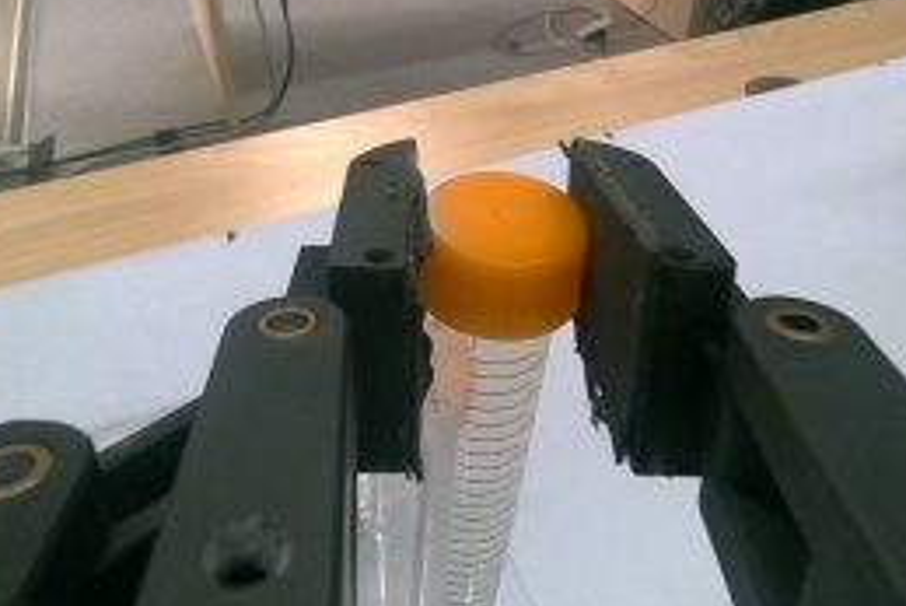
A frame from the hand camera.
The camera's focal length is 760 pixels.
[request] Would the orange cap make it through a 4cm-wide passage? Write 1 for yes and 0 for no.
[reply] 1
[request] Need depth of the orange cap from the camera. I need it in centimeters. Number only.
[reply] 9.2
